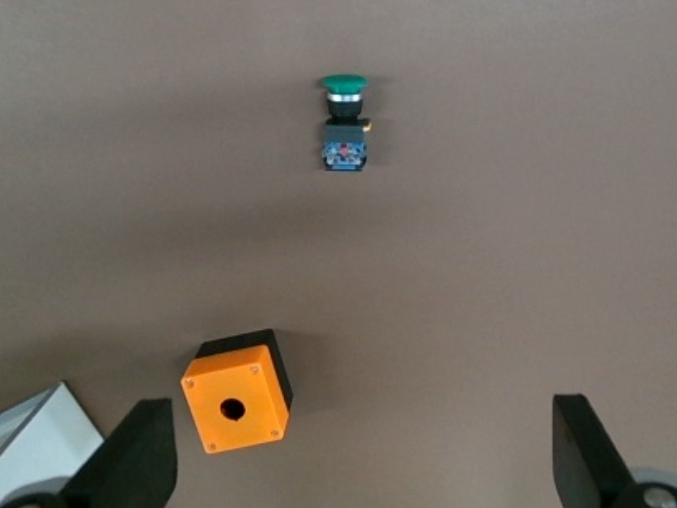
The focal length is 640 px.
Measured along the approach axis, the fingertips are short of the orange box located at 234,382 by 375 mm.
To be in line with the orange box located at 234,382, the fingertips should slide 135 mm left.
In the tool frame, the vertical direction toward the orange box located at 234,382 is down.
